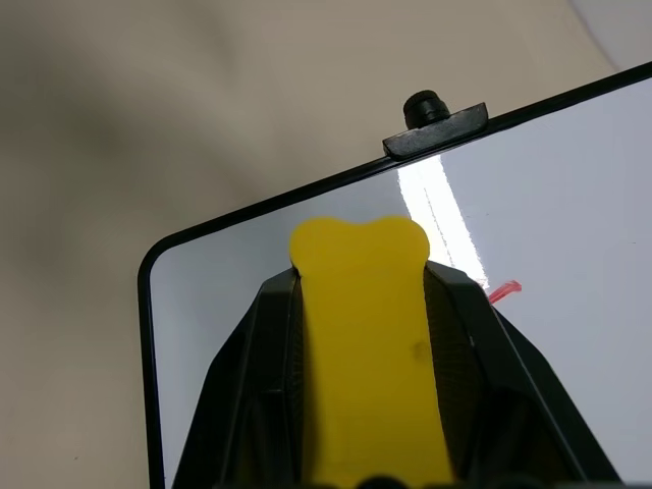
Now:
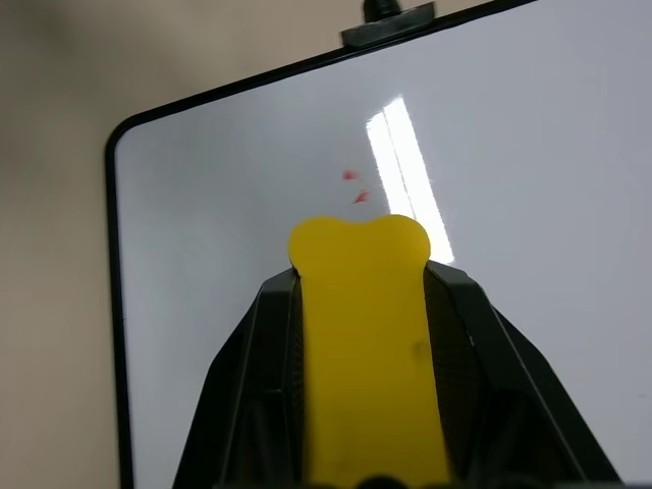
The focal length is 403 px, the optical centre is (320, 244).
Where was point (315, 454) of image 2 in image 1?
moved
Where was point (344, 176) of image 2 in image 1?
hidden
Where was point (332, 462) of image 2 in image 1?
moved
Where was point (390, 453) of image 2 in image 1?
moved
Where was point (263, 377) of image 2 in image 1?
on the gripper
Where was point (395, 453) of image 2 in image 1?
moved
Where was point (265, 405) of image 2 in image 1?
on the gripper
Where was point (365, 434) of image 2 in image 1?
moved
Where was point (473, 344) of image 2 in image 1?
on the gripper
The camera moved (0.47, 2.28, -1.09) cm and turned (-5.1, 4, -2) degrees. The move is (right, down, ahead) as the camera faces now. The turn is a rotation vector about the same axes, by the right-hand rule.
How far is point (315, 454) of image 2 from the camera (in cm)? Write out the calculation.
In image 1: it moved, so can't triangulate
Estimated depth ≈ 7.8 cm
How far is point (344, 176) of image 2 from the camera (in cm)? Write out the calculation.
In image 1: hidden, so can't triangulate
Estimated depth ≈ 12.7 cm
